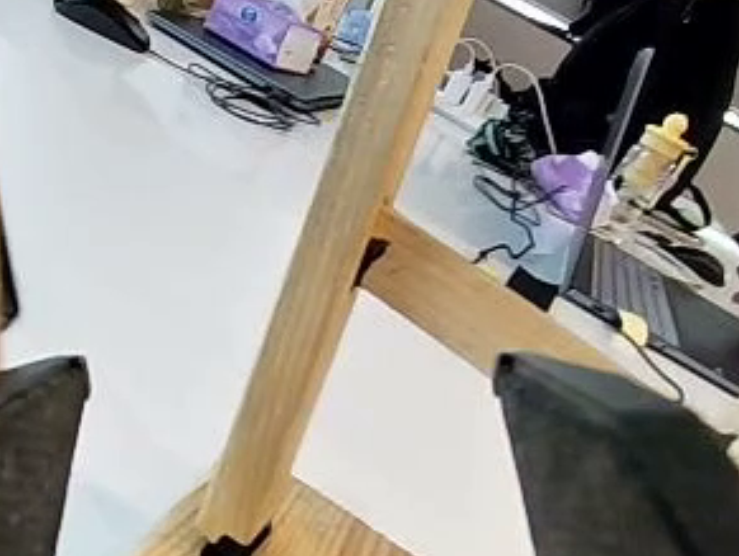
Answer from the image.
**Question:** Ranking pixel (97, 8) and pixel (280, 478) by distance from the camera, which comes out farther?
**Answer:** Pixel (97, 8).

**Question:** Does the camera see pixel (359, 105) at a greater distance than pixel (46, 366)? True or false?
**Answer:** True.

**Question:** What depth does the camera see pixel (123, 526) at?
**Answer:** 8.7 inches.

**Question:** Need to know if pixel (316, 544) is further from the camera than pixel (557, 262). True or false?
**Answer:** False.

